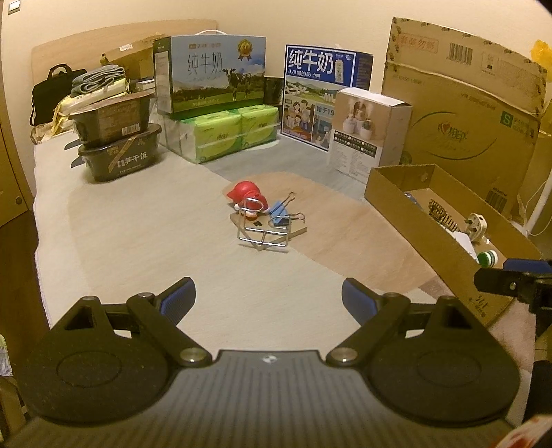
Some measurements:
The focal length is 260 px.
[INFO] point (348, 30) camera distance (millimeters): 999
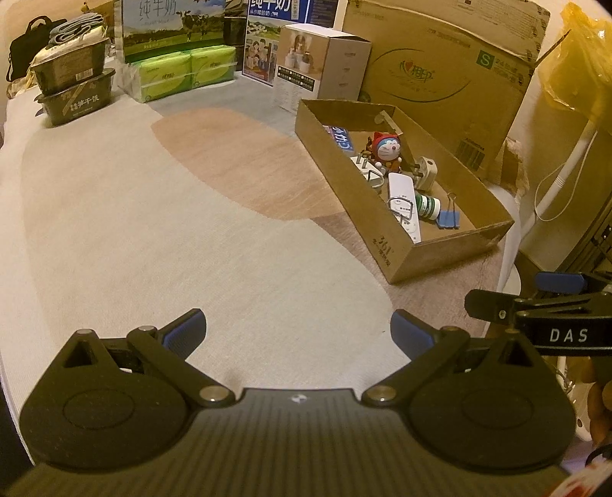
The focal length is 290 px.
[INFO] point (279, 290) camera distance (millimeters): 273
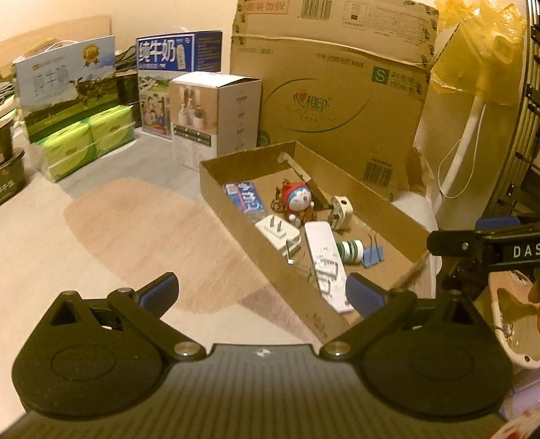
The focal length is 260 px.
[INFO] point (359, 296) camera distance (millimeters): 116
